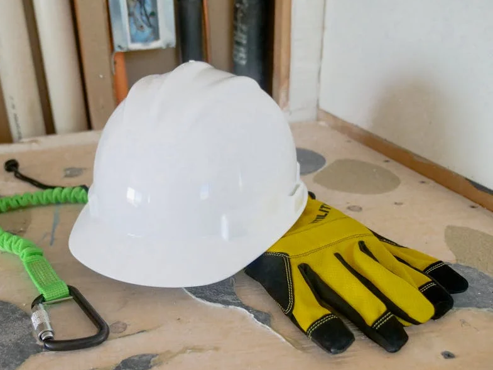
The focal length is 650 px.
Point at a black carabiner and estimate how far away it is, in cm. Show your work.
Position in the image: (66, 343)
Opposite edges: (31, 317), (108, 331)
Apparent span = √((108 − 31)² + (331 − 317)²) = 78 px
Physical span ≈ 7.3 cm
Depth = focal length × physical span / apparent span = 650 × 7.3 / 78 = 60.8 cm
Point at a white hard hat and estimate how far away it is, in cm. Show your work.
Position in the image: (189, 180)
Opposite edges: (99, 272), (269, 97)
Apparent span = √((269 − 99)² + (272 − 97)²) = 244 px
Physical span ≈ 24.0 cm
Depth = focal length × physical span / apparent span = 650 × 24.0 / 244 = 63.9 cm
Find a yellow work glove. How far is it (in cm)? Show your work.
Position in the image: (352, 280)
Opposite edges: (258, 257), (452, 304)
Apparent span = √((452 − 258)² + (304 − 257)²) = 200 px
Physical span ≈ 19.0 cm
Depth = focal length × physical span / apparent span = 650 × 19.0 / 200 = 61.8 cm
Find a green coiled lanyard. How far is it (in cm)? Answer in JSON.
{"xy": [24, 250], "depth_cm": 70.0}
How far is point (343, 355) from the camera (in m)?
0.57
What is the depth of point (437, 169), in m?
0.84
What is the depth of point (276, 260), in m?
0.64
